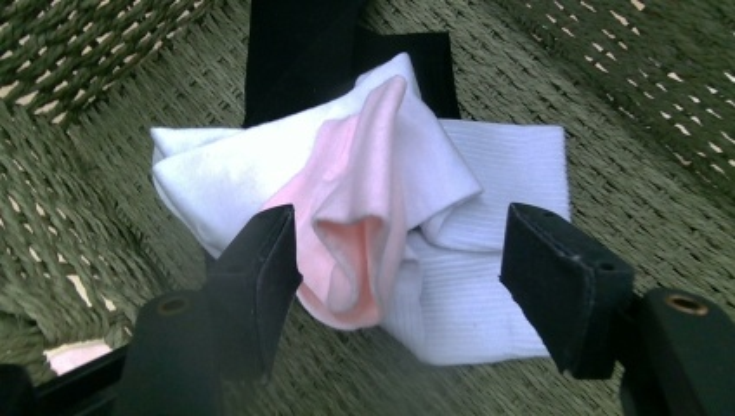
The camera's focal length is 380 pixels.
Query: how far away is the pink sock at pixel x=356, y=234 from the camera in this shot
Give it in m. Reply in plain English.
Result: Its depth is about 0.120 metres.
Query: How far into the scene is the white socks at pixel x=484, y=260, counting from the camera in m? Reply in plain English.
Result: The camera is 0.187 metres from the white socks at pixel x=484, y=260.
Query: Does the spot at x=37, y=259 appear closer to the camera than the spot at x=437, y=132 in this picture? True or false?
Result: True
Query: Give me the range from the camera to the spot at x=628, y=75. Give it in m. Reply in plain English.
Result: That's 0.190 metres.
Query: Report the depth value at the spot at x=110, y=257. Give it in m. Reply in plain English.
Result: Maybe 0.173 metres.
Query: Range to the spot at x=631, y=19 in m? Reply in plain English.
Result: Depth: 0.169 metres.
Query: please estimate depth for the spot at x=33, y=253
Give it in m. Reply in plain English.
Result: Roughly 0.137 metres from the viewpoint.
